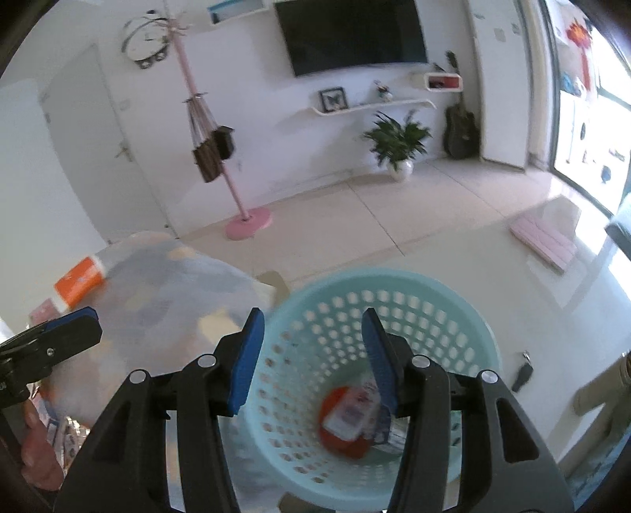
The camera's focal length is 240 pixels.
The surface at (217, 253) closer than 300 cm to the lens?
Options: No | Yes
Yes
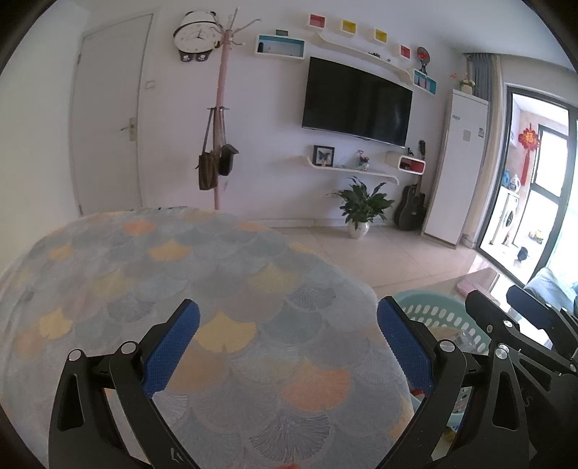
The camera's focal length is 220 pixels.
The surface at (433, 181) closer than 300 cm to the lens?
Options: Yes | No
Yes
